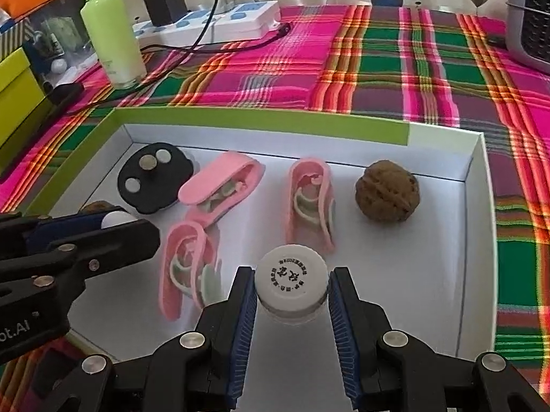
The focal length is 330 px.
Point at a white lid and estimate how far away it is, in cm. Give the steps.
Pixel: (290, 274)
Edges: (285, 318), (296, 245)
Apparent span = √((296 - 285)² + (318 - 245)²) = 74 px
Physical span ≈ 2.7 cm
Depth = focal length × physical span / apparent span = 330 × 2.7 / 74 = 12.0 cm
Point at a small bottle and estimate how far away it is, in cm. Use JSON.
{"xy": [105, 16], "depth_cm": 26.2}
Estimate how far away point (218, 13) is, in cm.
36.3
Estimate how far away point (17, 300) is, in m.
0.065
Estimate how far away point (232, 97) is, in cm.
25.9
